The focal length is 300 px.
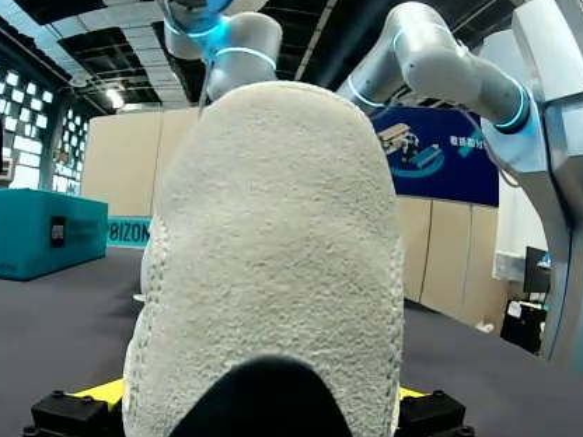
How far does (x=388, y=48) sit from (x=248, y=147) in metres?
0.582

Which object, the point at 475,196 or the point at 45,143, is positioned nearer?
the point at 475,196

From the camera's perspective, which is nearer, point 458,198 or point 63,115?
point 458,198

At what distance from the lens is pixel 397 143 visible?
190.3cm

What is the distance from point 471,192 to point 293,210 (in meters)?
2.025

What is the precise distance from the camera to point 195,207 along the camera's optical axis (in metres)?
0.063

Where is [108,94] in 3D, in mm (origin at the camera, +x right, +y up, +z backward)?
(-4574, 3498, -6236)

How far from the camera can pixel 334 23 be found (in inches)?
193.10

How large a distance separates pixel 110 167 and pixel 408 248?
2.687 meters

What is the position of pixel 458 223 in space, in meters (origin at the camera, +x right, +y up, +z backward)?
(1.505, 0.013, -2.360)

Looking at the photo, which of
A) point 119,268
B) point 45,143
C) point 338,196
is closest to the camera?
point 338,196

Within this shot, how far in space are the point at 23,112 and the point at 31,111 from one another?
0.286m

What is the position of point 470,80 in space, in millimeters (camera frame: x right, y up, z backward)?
(318, 253, -412)

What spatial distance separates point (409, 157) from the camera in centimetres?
186.8

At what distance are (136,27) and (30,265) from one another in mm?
5987

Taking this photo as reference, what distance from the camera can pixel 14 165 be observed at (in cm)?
205.5

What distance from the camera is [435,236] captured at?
2351mm

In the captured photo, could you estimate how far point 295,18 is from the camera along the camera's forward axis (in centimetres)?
487.2

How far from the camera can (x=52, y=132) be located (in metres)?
5.327

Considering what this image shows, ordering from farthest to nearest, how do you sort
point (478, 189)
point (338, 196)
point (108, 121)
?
point (108, 121)
point (478, 189)
point (338, 196)

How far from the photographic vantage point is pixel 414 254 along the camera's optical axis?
233.6 cm

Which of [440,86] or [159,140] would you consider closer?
[440,86]

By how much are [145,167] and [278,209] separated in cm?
263.1
